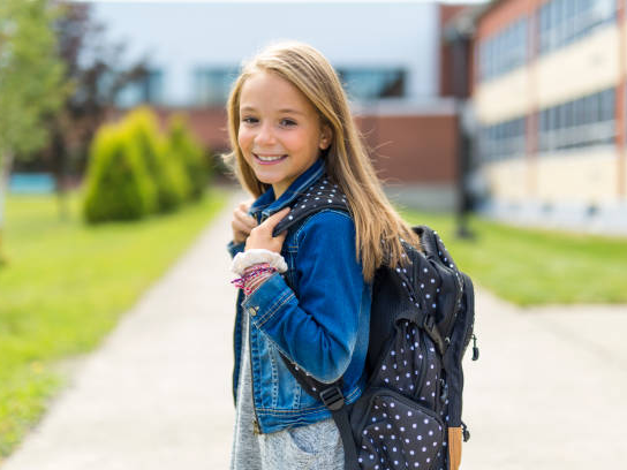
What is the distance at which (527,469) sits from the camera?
135 inches

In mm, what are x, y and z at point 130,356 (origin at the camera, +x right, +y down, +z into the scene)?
(-1398, 930, 5678)

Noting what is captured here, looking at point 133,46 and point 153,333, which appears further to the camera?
point 133,46

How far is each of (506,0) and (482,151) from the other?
6160mm

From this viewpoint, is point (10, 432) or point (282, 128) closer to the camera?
point (282, 128)

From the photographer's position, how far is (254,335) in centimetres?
190

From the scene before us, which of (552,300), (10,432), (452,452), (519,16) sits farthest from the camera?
(519,16)

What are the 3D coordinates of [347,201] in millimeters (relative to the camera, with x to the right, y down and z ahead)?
(83, -83, 1826)

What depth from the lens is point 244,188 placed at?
229 centimetres

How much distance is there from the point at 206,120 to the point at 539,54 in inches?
899

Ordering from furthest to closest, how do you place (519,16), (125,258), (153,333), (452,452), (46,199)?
1. (46,199)
2. (519,16)
3. (125,258)
4. (153,333)
5. (452,452)

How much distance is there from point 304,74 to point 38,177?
1734 inches

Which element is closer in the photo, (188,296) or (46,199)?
(188,296)

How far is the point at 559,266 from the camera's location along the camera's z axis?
10.6 metres

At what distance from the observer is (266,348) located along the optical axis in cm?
187

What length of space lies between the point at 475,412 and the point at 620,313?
11.4 ft

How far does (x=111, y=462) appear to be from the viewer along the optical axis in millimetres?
3553

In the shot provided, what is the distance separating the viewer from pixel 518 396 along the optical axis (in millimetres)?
4571

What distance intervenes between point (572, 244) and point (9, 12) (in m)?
14.0

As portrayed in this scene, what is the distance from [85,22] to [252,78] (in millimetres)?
27597

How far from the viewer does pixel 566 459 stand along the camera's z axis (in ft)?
11.7

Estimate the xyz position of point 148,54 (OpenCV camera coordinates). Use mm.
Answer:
(-6931, -7558, 31111)

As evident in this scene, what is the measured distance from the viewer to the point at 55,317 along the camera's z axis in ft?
23.5
